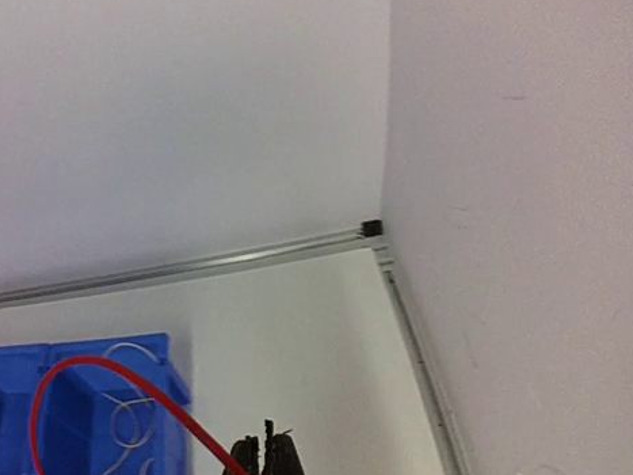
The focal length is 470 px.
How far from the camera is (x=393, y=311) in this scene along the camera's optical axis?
0.63 m

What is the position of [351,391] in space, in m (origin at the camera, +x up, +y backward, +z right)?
(-0.189, -0.555, 0.046)

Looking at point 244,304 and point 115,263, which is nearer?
point 244,304

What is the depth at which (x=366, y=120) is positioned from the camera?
600 millimetres

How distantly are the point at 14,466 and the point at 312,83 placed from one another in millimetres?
632

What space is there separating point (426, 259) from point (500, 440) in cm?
23.7

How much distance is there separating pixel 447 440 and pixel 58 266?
24.79 inches

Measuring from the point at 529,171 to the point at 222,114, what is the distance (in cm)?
37.2

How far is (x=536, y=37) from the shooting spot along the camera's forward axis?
260mm

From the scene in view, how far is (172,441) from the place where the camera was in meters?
0.45

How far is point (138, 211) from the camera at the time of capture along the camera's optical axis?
629mm

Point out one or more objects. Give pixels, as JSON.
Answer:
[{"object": "curled white cable", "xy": [118, 424]}, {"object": "red cable", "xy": [98, 361]}]

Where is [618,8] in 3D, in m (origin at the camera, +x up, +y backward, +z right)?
(0.112, -0.183, 0.157)

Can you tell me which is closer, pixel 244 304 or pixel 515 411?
pixel 515 411

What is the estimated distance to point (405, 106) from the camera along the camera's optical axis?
52.5cm

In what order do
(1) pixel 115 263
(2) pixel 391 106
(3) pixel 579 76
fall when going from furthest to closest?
(1) pixel 115 263
(2) pixel 391 106
(3) pixel 579 76

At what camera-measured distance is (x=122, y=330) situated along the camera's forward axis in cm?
62.2

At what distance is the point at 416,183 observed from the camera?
1.817ft
